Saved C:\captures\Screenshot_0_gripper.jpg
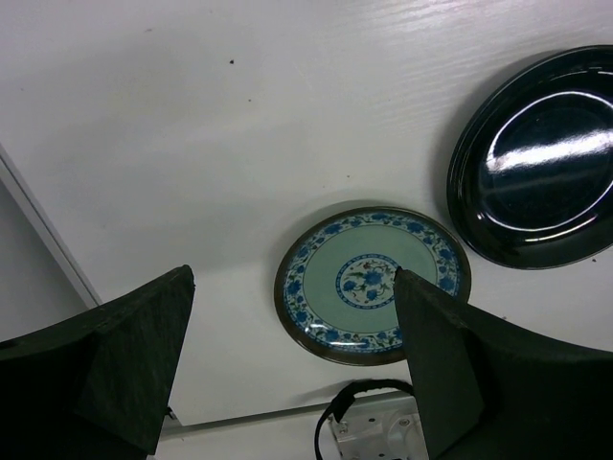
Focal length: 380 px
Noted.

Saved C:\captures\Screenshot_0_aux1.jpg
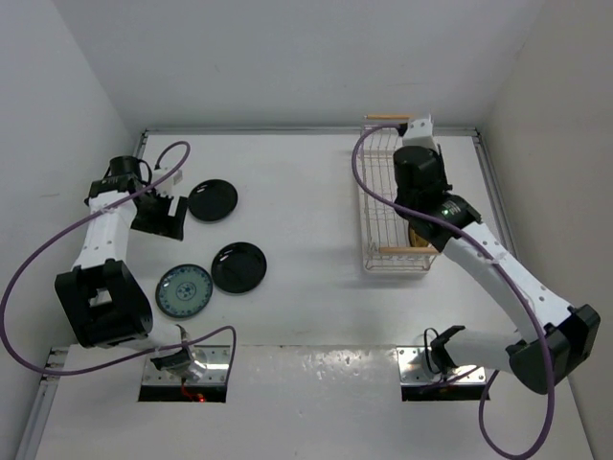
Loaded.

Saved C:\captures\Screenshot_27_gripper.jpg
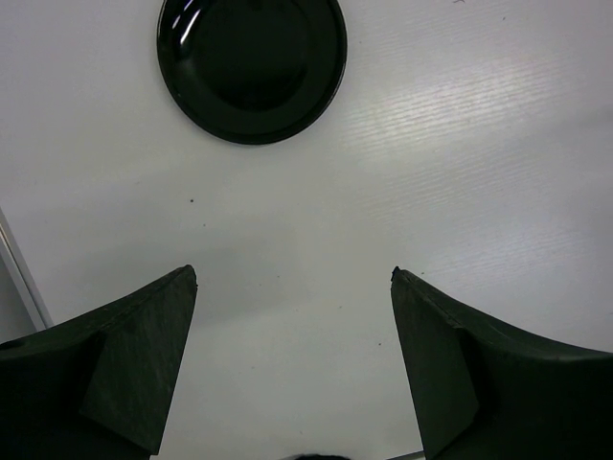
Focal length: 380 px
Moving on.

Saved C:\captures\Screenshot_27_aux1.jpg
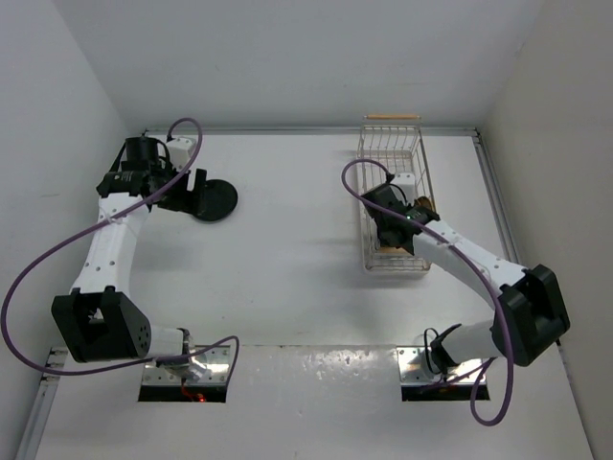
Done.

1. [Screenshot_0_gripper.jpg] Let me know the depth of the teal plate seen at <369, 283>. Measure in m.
0.300 meters
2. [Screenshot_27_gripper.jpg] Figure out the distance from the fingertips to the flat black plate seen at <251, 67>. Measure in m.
0.224 meters
